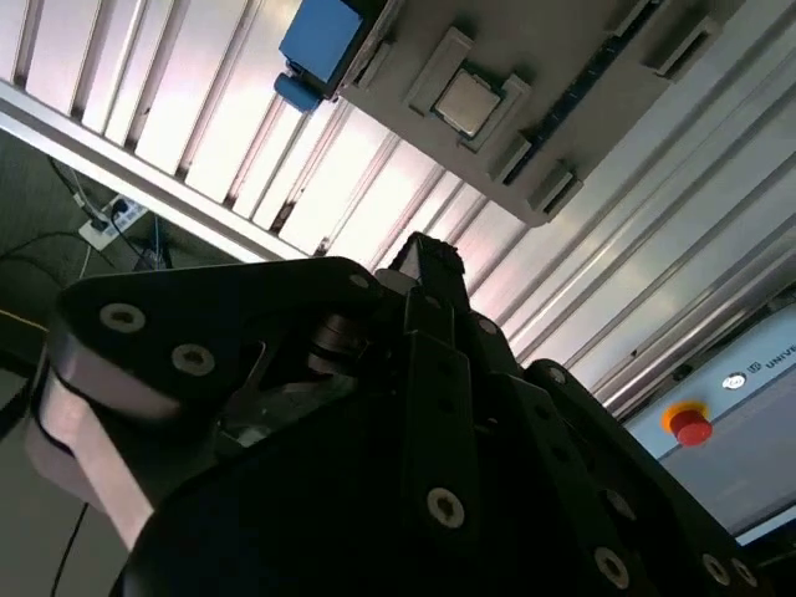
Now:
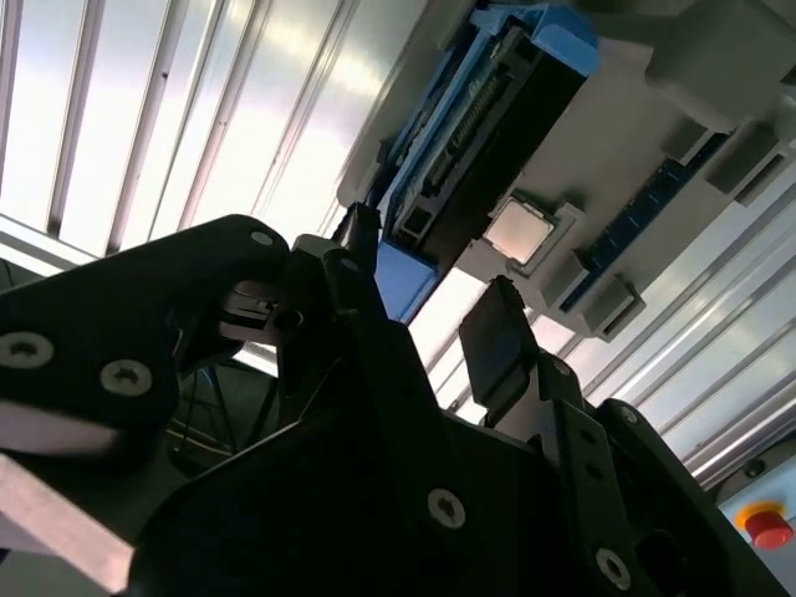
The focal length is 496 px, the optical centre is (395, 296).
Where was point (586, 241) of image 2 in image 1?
[532, 121]
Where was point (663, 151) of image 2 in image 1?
[606, 30]
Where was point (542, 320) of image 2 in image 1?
[489, 204]
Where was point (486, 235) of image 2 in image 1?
[438, 108]
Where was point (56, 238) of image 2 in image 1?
[22, 89]
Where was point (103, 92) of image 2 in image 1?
out of view
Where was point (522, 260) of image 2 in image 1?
[470, 133]
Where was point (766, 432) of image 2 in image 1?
[696, 341]
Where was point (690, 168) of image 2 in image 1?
[625, 38]
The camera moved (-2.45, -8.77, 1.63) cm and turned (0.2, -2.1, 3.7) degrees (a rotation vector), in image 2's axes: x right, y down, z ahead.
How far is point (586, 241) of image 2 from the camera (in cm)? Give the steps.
Match in image 1: (532, 121)
Lens distortion: small
Corrected for the turn = (532, 121) rotated by (-0.2, 2.1, -3.7) degrees = (540, 112)
Parallax in y = 112 - 241 = -129 px
Pixels from centre = 112 - 296 = -184 px
Depth = (focal length · move down - pixels from centre · move ahead) / parallax = (496 · (-8.77) - (-184) · 1.63) / (-129) = (-4349.92 - (-299.92)) / (-129) = -4050 / (-129) = 31.4 cm
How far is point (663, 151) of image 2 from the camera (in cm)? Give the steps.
Match in image 1: (606, 30)
Lens distortion: small
Corrected for the turn = (606, 30) rotated by (-0.2, 2.1, -3.7) degrees = (609, 14)
Parallax in y = 14 - 151 = -137 px
Pixels from centre = 14 - 296 = -282 px
Depth = (focal length · move down - pixels from centre · move ahead) / parallax = (496 · (-8.77) - (-282) · 1.63) / (-137) = (-4349.92 - (-459.66)) / (-137) = -3890.26 / (-137) = 28.4 cm
